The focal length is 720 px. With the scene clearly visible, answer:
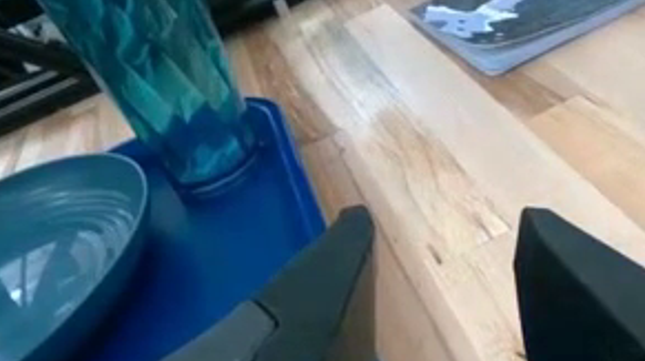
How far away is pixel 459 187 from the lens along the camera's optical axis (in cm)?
37.0

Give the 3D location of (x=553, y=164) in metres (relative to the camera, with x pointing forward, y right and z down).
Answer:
(0.354, 0.116, -0.008)

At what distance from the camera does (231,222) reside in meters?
0.426

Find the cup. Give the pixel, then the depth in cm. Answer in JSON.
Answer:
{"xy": [154, 49], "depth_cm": 39.7}

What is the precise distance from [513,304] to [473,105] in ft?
0.550

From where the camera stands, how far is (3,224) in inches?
19.81

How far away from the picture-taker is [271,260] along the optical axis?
1.250 feet

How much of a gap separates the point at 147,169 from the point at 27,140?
0.221 meters

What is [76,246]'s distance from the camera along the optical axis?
1.521 feet

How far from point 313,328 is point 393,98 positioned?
1.354 feet

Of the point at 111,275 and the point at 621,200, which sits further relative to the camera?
the point at 111,275

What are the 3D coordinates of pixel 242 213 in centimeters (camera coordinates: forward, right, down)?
(42.9, -4.6, 1.9)

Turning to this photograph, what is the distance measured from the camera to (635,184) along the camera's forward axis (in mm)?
320

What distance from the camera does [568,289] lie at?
0.261ft

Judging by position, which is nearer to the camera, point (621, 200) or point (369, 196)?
point (621, 200)

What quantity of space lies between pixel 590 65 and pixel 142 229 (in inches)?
10.97

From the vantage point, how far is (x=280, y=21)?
0.696 m
